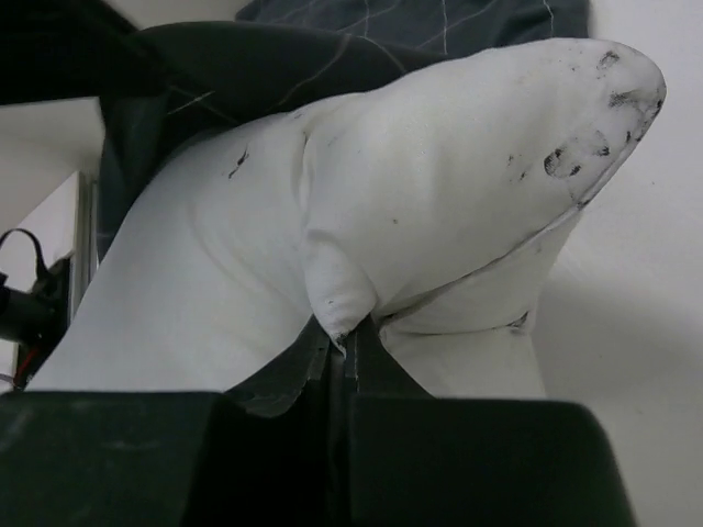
Query: how far the spot at pixel (524,119) from the spot at pixel (100,52)
[cm] Roughly is fine.
Result: 15
Query: I'm trying to figure out if the spot at pixel (524,119) or the spot at pixel (643,455) is closer to the camera. Which?
Result: spot at pixel (524,119)
Query: ok so the spot at pixel (100,52) and the spot at pixel (411,101), which one is further away from the camera in this shot
Result: spot at pixel (100,52)
Query: How far is the spot at pixel (141,66) beyond the spot at pixel (427,182) as seen from the camera? [cm] Roughly is fine.
Result: 5
Query: How far is the spot at pixel (367,160) from me, looking through this camera? [cm] Roughly is fine.
Result: 12
